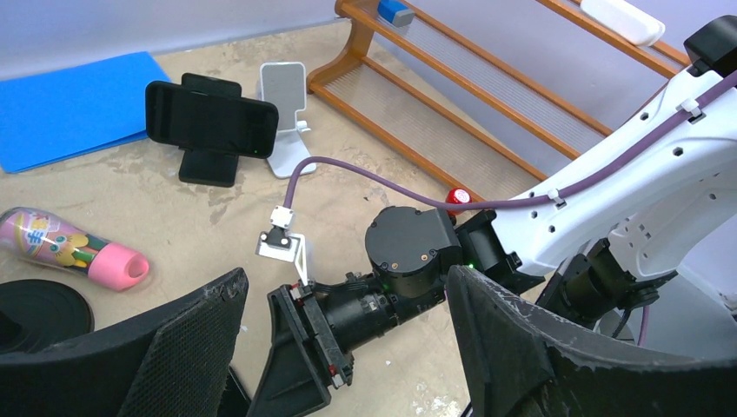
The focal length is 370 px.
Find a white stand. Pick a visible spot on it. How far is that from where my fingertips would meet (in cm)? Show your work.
Where the fingertips would meet: pixel (354, 275), depth ≈ 14.8 cm
White stand: pixel (282, 87), depth ≈ 51.2 cm
Forward = object depth - fingertip depth = 51.2 - 14.8 = 36.4 cm
Right of the fingertips ≈ -11.7 cm
Down from the fingertips ≈ -19.6 cm
Distance = √(forward² + right² + down²) = √(36.4² + (-11.7)² + (-19.6)²) = 43.0 cm
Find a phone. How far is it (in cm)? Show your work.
Pixel: (218, 123)
Opposite edges: (203, 149), (214, 94)
Apparent span = √((214 - 203)² + (149 - 94)²) = 56 px
Real span ≈ 7.2 cm
Depth = focal length × real span / apparent span = 370 × 7.2 / 56 = 47.6 cm
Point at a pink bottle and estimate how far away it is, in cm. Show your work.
Pixel: (39, 236)
Opposite edges: (65, 269), (79, 229)
Apparent span = √((79 - 65)² + (269 - 229)²) = 42 px
Real span ≈ 3.9 cm
Depth = focal length × real span / apparent span = 370 × 3.9 / 42 = 34.4 cm
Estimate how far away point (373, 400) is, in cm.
39.7
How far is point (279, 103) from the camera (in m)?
0.519
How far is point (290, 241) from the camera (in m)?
0.343
